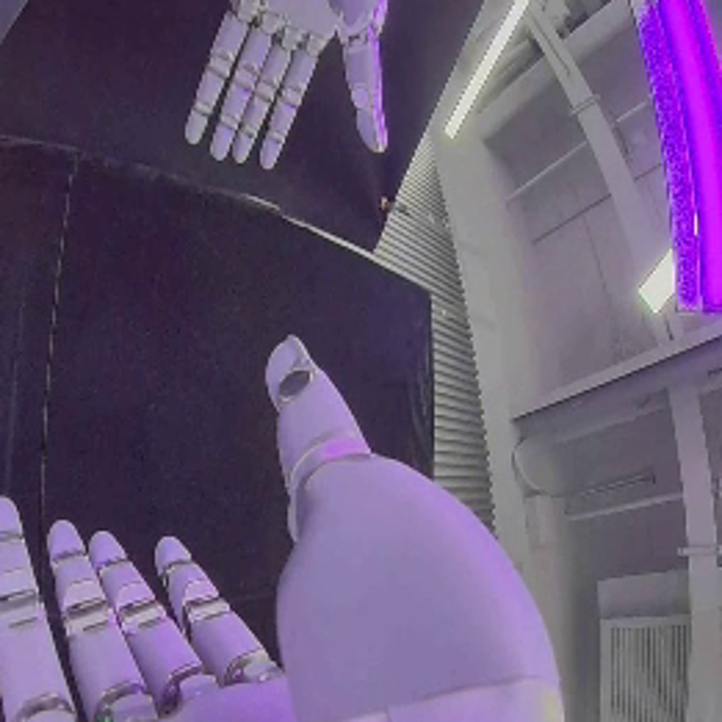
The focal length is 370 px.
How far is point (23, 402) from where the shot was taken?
1.674 ft

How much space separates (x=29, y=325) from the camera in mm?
540

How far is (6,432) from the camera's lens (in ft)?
1.560

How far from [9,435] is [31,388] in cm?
8.6

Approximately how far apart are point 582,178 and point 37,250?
10.307 ft

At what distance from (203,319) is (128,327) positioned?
0.166 metres

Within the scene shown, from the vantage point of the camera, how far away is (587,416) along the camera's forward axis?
1936 mm

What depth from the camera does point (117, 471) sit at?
0.596m

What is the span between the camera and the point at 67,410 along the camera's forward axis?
56.1cm

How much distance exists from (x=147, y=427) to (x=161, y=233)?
353mm

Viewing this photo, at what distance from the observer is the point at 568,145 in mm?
2509

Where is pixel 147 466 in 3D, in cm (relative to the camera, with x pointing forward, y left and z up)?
(64.0, 41.8, -15.6)

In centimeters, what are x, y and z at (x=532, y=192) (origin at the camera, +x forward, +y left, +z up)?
(278.2, -135.6, 108.8)

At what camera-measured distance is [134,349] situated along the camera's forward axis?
66.9 cm

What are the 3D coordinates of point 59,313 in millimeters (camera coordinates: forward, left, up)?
(583, 582, 104)

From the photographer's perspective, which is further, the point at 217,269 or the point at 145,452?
the point at 217,269

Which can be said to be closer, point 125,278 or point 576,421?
point 125,278

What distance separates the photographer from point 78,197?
63.7 cm

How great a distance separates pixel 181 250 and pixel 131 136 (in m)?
0.249

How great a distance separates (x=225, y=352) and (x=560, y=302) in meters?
2.287
